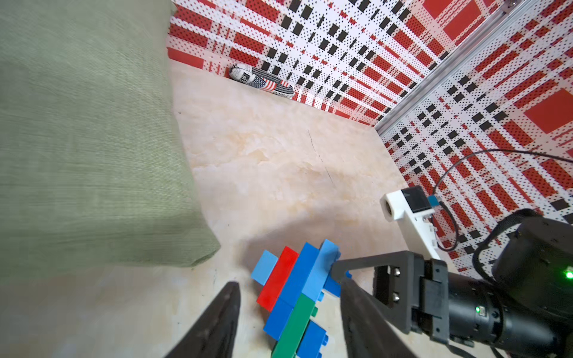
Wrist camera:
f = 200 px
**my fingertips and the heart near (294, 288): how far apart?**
14 cm

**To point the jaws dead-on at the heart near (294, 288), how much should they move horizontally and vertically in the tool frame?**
right: 1 cm and down: 11 cm

